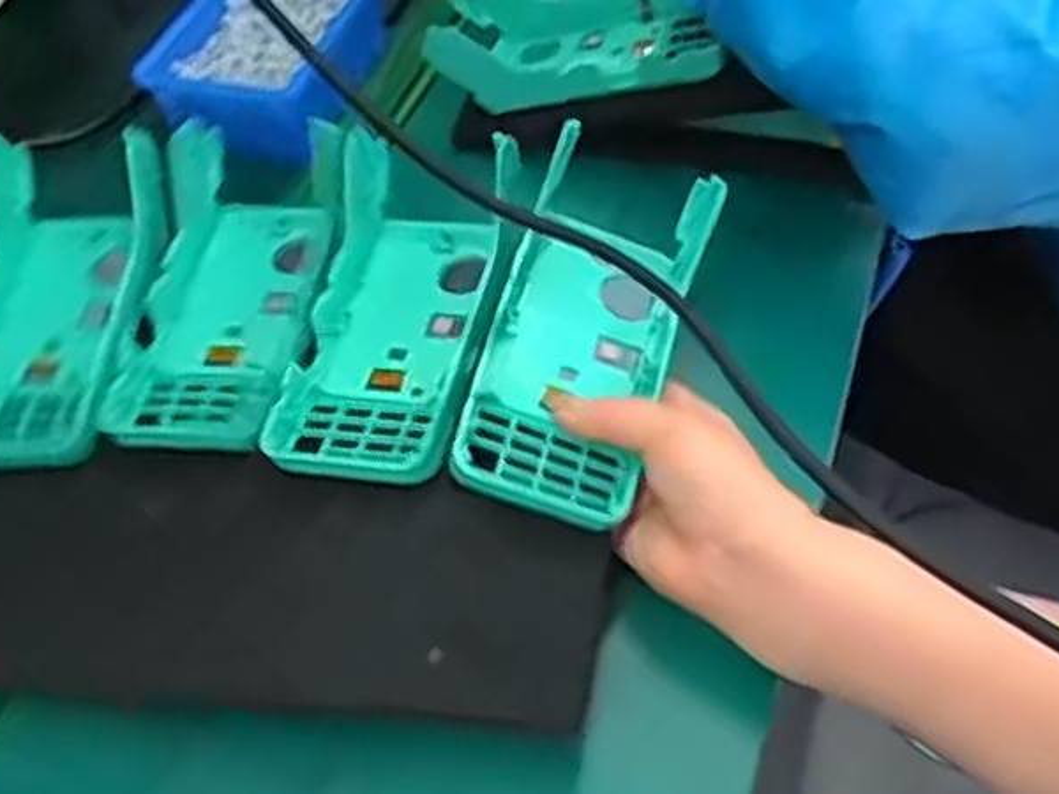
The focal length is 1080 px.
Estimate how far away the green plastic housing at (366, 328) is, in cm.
48.1
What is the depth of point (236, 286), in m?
0.472
